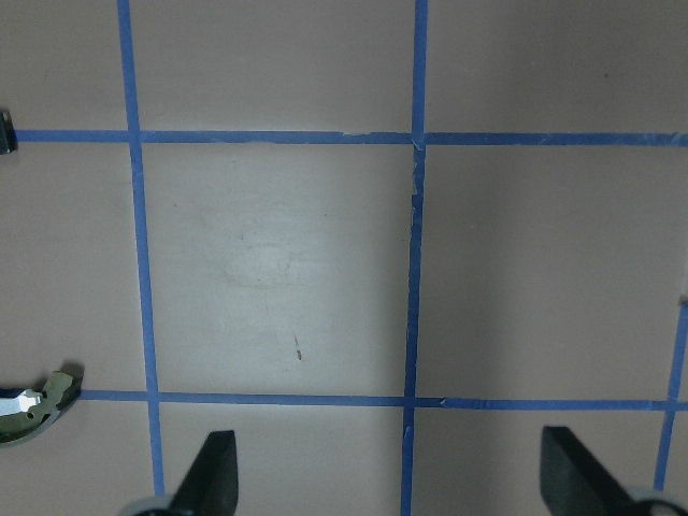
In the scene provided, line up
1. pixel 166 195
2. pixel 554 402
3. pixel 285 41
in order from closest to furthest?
pixel 285 41
pixel 166 195
pixel 554 402

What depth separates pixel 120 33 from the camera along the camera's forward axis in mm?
406

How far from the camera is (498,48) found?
1.313 ft

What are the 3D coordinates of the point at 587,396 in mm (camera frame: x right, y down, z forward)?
(222, 126, 459)

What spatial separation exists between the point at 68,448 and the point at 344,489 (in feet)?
0.892

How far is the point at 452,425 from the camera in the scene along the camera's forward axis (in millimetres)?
468

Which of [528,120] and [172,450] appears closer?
[528,120]

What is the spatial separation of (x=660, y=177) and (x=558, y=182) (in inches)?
3.35

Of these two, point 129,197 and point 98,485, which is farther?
point 98,485

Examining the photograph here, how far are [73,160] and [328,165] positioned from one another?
219mm

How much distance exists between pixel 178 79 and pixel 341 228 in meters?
0.182

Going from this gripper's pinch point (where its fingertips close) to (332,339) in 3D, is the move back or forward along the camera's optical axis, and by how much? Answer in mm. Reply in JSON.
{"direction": "forward", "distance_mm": 294}

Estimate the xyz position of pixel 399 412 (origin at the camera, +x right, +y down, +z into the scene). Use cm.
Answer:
(4.9, 14.3, 46.7)

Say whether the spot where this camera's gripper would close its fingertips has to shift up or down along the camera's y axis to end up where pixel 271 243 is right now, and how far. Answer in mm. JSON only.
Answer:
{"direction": "up", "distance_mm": 72}

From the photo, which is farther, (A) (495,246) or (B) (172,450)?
(B) (172,450)

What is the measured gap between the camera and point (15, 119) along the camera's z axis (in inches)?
16.60

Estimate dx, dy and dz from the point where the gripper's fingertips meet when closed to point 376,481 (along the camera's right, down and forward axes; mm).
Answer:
(17, 157, 322)

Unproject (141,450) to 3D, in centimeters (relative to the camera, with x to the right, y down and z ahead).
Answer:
(-19.9, 18.5, 48.2)

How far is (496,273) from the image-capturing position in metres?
0.438

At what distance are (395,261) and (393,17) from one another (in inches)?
7.84

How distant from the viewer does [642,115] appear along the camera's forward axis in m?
0.408

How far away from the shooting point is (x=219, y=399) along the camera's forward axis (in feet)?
1.540

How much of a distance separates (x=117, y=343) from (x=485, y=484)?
373mm

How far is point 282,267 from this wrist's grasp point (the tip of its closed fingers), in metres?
0.294

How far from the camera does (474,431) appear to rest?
46.9cm

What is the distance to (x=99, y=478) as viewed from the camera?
0.490m

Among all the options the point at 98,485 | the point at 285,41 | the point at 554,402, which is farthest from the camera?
the point at 98,485
